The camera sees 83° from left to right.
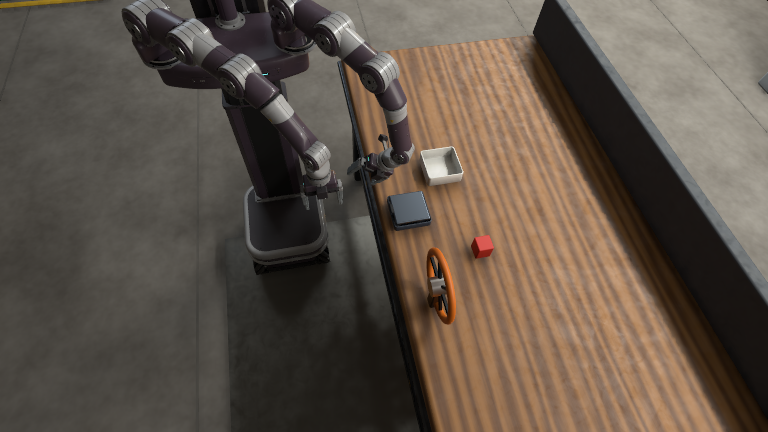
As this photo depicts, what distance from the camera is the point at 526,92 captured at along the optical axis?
1864 mm

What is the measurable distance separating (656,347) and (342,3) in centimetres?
329.7

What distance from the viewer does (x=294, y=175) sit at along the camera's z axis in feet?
6.953

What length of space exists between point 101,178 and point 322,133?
1.326m

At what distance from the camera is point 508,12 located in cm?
357.8

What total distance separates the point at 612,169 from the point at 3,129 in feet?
11.281

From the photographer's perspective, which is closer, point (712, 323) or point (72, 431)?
point (712, 323)

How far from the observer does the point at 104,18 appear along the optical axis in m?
3.329

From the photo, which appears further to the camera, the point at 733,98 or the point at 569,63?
the point at 733,98

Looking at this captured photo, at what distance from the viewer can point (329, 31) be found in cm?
113.9

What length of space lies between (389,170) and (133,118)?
7.218ft

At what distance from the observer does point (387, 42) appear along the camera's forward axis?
331.7 centimetres

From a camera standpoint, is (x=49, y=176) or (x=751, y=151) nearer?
(x=49, y=176)

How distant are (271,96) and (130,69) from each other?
2.577 metres

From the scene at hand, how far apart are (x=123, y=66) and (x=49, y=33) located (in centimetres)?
71.5

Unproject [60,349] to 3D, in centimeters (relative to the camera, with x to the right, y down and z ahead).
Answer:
(-152.3, 62.8, 205.3)

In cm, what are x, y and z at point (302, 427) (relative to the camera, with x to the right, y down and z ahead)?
(-35.8, 92.9, 191.6)

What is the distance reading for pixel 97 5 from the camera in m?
3.408

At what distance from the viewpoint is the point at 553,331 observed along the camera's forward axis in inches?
52.08

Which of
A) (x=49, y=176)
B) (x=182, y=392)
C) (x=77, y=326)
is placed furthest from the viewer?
(x=49, y=176)

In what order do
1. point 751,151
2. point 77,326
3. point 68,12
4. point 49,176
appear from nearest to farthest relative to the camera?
point 77,326, point 49,176, point 751,151, point 68,12

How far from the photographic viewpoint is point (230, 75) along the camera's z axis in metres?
1.059

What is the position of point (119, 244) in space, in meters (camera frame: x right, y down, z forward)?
(-1.424, 0.153, 2.348)
